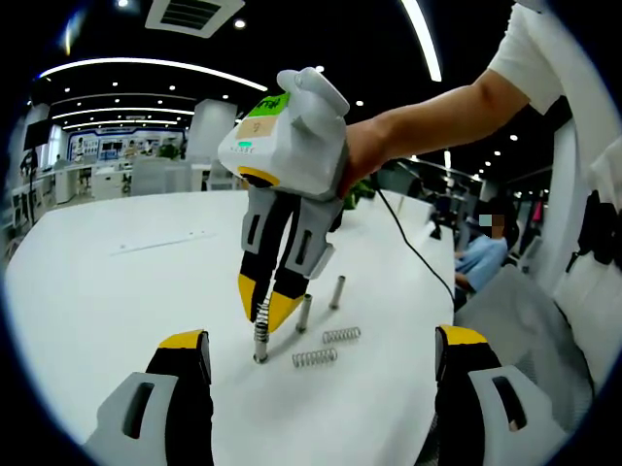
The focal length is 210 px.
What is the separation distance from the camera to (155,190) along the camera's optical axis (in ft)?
3.614

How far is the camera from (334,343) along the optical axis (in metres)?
0.253

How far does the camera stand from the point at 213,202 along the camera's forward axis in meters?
0.824

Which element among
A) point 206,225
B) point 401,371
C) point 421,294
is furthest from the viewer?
point 206,225

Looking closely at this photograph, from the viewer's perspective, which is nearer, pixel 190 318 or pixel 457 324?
pixel 190 318

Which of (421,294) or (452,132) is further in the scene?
(421,294)

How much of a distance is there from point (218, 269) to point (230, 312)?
0.411ft

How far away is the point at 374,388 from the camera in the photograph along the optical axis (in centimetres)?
18.5

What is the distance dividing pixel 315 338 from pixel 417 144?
26.8cm

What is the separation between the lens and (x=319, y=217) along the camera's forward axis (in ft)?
0.499

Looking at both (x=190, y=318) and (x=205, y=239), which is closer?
(x=190, y=318)

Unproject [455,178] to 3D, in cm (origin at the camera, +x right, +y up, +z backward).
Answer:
(383.0, 163.6, -470.5)

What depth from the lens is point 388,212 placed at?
1.517 meters

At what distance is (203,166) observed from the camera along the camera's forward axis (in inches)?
101.71

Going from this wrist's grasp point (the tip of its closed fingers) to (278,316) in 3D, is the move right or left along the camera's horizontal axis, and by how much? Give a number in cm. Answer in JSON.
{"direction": "left", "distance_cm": 3.8}

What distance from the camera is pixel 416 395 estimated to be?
172mm

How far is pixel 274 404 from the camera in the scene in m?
0.151

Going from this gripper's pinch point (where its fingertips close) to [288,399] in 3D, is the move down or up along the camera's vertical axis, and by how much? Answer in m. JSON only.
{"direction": "down", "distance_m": 0.108}

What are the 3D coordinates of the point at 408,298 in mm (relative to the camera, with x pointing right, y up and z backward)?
(191, -132, -395)

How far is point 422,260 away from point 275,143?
0.669 metres

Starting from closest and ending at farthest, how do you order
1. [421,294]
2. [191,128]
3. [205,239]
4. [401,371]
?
[401,371] → [421,294] → [205,239] → [191,128]

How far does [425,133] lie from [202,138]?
5.752m

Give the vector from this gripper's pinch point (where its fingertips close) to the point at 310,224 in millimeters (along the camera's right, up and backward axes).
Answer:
(-10, 67, -39)

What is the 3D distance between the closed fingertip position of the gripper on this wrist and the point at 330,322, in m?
0.192

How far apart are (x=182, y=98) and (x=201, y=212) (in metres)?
5.915

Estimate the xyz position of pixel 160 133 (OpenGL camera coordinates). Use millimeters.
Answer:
(-4531, 2950, -4039)
